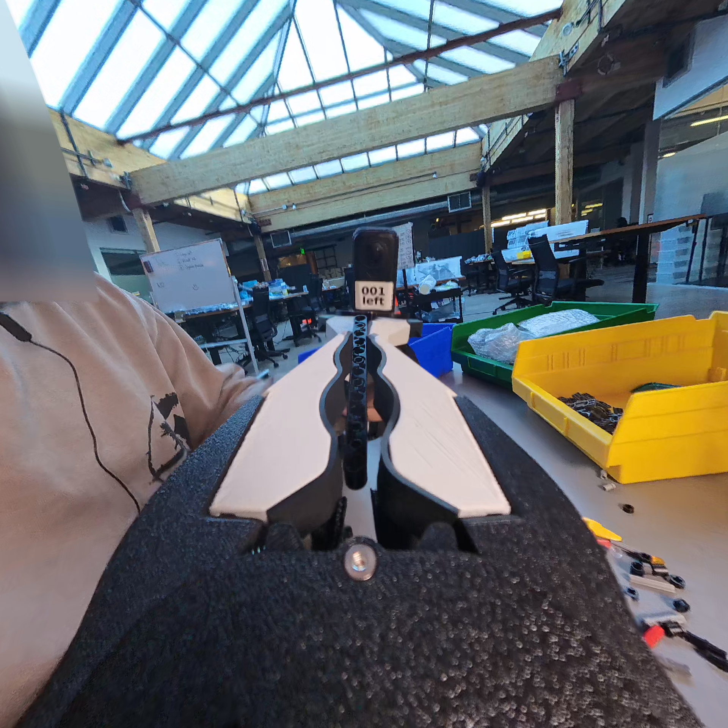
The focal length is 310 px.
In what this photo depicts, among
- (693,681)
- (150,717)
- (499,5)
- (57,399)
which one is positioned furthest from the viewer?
(499,5)

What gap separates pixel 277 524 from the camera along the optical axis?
6.0 centimetres

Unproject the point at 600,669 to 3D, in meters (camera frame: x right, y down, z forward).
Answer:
(0.032, 0.041, 0.041)

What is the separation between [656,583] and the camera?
0.207 m

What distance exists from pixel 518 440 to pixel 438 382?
0.357m

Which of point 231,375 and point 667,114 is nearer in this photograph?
point 231,375

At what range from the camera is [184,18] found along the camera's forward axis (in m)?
4.023

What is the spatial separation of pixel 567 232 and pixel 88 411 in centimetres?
459.1

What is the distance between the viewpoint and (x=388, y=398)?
0.329 feet

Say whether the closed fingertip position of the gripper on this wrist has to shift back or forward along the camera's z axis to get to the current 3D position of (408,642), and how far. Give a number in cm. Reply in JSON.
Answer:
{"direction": "back", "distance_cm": 11.0}

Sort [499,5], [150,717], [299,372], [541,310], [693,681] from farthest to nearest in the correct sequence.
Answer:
[499,5]
[541,310]
[693,681]
[299,372]
[150,717]

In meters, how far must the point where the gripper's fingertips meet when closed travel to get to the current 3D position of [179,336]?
0.360

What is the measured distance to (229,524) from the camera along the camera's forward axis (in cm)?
6.1

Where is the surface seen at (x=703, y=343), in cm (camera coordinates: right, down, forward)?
(49.2, -2.9, 44.3)

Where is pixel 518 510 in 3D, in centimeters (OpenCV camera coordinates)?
(3.2, 3.0, 6.3)

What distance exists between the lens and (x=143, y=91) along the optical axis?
4613 mm

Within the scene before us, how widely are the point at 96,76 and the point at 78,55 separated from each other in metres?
0.312

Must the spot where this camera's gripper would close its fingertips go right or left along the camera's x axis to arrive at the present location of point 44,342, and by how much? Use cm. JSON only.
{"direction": "left", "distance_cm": 27.2}

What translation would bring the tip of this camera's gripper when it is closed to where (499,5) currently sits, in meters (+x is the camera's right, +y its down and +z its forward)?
(1.880, -4.952, 4.083)

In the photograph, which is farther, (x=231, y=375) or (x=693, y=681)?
(x=231, y=375)

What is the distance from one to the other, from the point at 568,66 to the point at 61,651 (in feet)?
20.744

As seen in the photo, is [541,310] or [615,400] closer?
[615,400]

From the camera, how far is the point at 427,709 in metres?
0.038

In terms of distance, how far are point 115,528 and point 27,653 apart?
3.12 inches

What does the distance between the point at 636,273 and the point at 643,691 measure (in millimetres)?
3756

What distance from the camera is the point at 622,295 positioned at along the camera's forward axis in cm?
397.3

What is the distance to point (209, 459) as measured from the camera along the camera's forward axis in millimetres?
74
